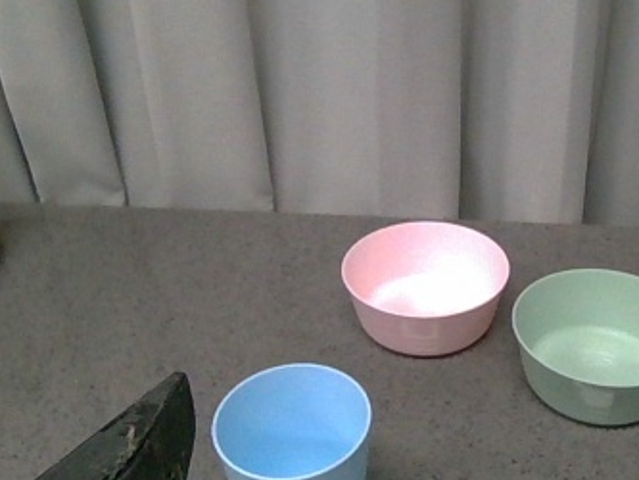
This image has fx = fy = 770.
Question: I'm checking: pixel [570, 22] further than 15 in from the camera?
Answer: Yes.

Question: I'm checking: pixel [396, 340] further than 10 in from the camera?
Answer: Yes.

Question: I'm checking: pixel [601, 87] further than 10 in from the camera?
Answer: Yes.

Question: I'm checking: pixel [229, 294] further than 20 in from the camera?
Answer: Yes.

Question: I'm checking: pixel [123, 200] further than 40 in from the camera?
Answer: No.

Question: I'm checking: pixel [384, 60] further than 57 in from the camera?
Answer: No.

